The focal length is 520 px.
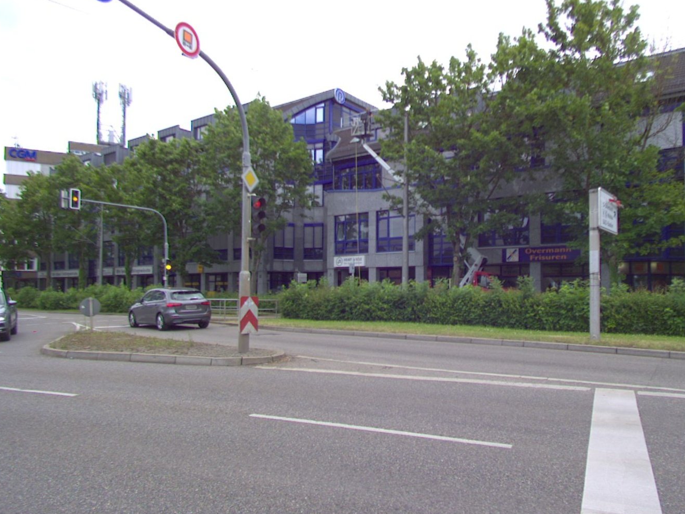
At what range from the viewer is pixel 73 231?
5345 centimetres

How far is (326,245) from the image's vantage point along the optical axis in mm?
42582

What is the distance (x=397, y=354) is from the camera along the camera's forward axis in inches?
437

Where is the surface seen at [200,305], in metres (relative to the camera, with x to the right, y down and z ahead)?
(-5.03, 1.69, 19.06)

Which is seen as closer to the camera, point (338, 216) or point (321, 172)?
point (338, 216)

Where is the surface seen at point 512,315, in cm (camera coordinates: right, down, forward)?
(588, 195, 1731)

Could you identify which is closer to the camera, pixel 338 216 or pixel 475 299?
pixel 475 299

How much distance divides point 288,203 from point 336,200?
11.3 feet

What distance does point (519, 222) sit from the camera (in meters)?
23.3

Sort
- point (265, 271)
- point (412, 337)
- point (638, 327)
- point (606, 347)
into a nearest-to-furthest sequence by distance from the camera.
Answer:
point (606, 347) → point (412, 337) → point (638, 327) → point (265, 271)

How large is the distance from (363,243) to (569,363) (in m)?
26.8

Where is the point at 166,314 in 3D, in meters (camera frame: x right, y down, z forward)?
(-6.17, 1.98, 18.95)

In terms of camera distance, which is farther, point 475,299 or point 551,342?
point 475,299

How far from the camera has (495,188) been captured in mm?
25996

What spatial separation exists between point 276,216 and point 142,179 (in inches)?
431

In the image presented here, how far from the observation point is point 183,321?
18599 mm

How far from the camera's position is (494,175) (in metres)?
29.4

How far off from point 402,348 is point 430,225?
16.6m

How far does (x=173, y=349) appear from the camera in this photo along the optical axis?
11708 mm

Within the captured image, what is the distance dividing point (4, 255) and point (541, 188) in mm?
60064

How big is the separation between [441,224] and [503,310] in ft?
40.4

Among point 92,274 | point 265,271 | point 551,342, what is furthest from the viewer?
point 92,274

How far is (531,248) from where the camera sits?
27.5 meters
